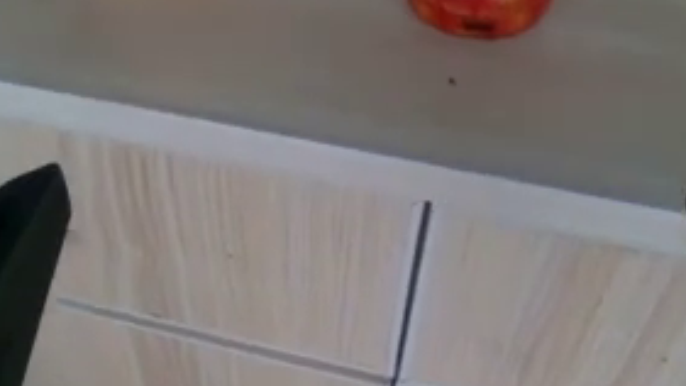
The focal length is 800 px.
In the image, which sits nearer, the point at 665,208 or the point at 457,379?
the point at 665,208

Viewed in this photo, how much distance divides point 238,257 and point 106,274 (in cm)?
7.3

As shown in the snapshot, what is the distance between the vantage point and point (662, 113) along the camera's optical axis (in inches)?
11.64

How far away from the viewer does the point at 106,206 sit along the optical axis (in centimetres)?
31.0

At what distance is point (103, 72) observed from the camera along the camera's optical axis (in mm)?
297

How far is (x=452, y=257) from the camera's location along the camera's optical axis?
292 mm

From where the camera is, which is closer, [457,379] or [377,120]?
[377,120]

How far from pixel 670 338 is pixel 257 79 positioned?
0.183 meters

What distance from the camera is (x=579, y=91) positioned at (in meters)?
0.301

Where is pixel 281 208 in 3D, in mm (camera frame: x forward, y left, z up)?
(288, 22, -6)

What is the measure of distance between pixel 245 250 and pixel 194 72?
70 millimetres

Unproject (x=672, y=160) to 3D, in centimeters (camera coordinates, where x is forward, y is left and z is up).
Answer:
(28.2, -11.5, 1.1)

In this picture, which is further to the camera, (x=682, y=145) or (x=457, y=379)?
(x=457, y=379)

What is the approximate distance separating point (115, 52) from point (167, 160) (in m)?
0.049

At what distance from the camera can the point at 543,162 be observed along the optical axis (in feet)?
0.906

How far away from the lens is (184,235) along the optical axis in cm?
31.1

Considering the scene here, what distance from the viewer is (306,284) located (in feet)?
1.042

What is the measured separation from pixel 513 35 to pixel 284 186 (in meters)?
0.112

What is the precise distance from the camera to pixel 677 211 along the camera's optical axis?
26.7 centimetres

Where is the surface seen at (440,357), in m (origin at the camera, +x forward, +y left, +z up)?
(0.339, -0.041, -0.070)

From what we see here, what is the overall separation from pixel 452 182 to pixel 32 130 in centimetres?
15.4
